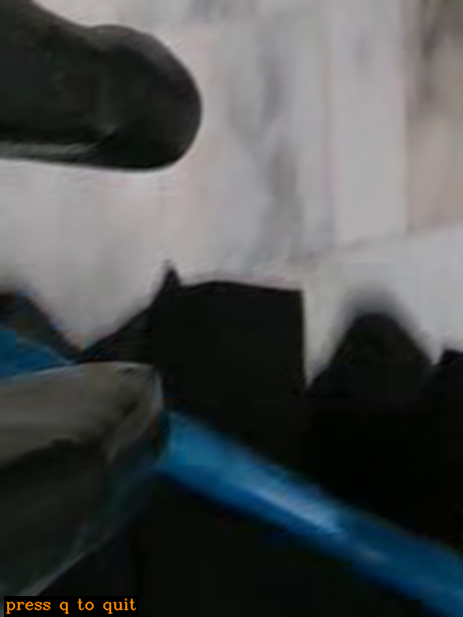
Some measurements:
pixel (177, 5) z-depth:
35.1 inches
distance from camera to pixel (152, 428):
3.5 inches
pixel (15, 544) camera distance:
2.6 inches
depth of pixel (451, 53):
42.8 inches
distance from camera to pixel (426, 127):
42.2 inches
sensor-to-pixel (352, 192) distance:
40.1 inches
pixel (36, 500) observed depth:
2.7 inches
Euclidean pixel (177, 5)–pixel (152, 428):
34.3 inches
